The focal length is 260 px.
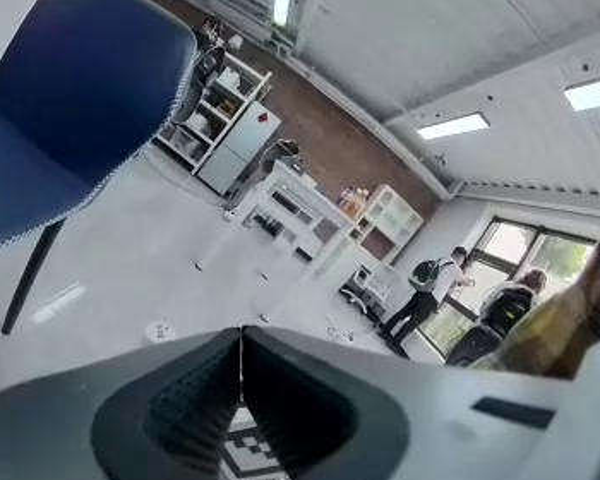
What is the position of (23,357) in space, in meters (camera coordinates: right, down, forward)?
(-0.639, 0.328, 0.383)

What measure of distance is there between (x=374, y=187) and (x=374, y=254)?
3.910ft

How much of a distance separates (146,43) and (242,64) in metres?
3.77

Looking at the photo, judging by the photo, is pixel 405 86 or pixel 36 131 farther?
pixel 405 86

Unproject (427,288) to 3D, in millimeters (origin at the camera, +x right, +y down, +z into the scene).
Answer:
(1731, 676, 3502)

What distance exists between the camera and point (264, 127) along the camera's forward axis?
3.64 meters

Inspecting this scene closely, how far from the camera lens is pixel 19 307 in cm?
36.9

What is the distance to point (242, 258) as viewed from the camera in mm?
2257

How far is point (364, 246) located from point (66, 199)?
15.382 feet

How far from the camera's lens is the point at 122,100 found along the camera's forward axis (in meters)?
0.34

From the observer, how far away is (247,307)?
157.3 centimetres

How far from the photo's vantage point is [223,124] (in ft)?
11.69

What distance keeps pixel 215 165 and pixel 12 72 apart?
356.1 cm

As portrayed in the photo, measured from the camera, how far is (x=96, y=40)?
29.1 centimetres

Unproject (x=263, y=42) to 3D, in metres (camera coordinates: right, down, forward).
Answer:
(-0.473, -3.381, 3.617)

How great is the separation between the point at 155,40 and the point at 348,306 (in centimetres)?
398.0

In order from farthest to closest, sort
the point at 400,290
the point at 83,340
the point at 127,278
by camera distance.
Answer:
the point at 400,290 → the point at 127,278 → the point at 83,340

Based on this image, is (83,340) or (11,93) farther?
(83,340)

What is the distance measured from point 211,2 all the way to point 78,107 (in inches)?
185.86

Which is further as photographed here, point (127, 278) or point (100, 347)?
point (127, 278)

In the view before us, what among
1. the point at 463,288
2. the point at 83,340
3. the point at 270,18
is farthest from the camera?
the point at 463,288

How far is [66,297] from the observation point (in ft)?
2.02

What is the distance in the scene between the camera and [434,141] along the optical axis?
394.9cm
